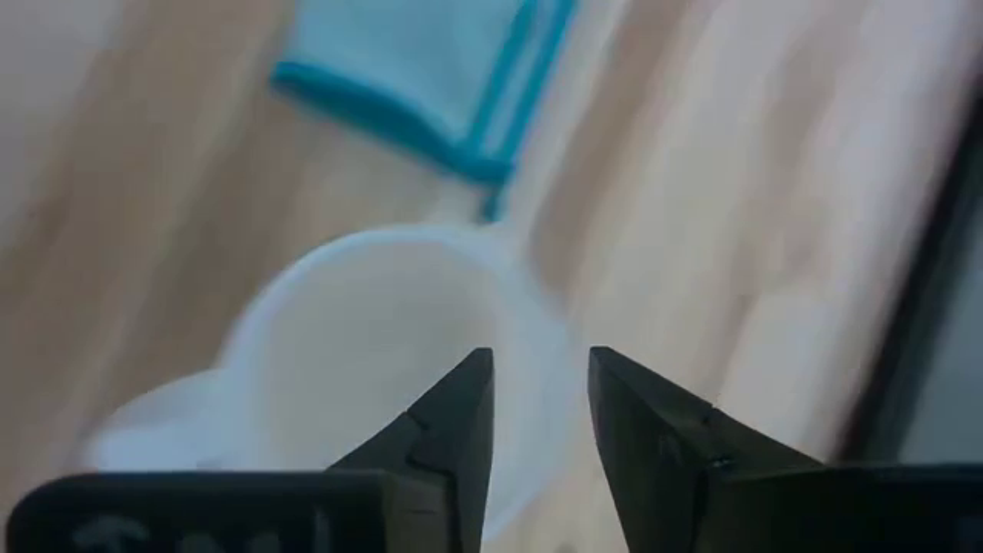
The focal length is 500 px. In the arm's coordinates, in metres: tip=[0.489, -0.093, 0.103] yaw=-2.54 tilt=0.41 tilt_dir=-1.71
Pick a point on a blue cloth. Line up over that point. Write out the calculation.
Blue cloth: pixel (424, 68)
Where the gripper would land: (447, 308)
Gap right in the picture ≈ -0.012 m
Gap up in the picture ≈ 0.092 m
Picture right, in the arm's axes = (cos(yaw), sin(yaw)) = (cos(-2.54), sin(-2.54)) = (-0.824, -0.566)
Picture up, in the arm's axes = (-sin(yaw), cos(yaw)) = (0.566, -0.824)
Move = gap right × picture right + gap up × picture up = -0.012 × (-0.824, -0.566) + 0.092 × (0.566, -0.824) = (0.062, -0.069) m
New position = tip + move = (0.489, -0.093) + (0.062, -0.069) = (0.551, -0.162) m
Length of the move = √(0.062² + (-0.069)²) = 0.093 m
Lined up before moving (within 0.02 m)? 0.093 ≥ 0.02, so no
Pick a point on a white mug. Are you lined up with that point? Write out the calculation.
White mug: pixel (404, 297)
Where the gripper would land: (447, 308)
Gap right in the picture ≈ -0.019 m
Gap up in the picture ≈ 0.006 m
Picture right, in the arm's axes = (cos(yaw), sin(yaw)) = (cos(-2.54), sin(-2.54)) = (-0.824, -0.566)
Picture up, in the arm's axes = (-sin(yaw), cos(yaw)) = (0.566, -0.824)
Move = gap right × picture right + gap up × picture up = -0.019 × (-0.824, -0.566) + 0.006 × (0.566, -0.824) = (0.019, 0.006) m
New position = tip + move = (0.489, -0.093) + (0.019, 0.006) = (0.508, -0.087) m
Length of the move = √(0.019² + 0.006²) = 0.01992 m
Lined up (within 0.02 m)? 0.01992 < 0.02, so yes
